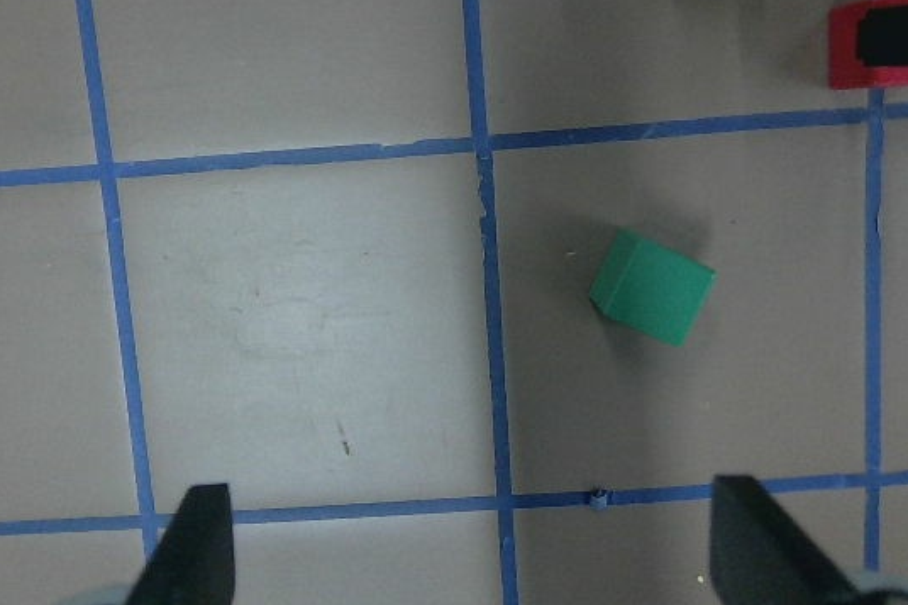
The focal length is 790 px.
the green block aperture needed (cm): 5.9
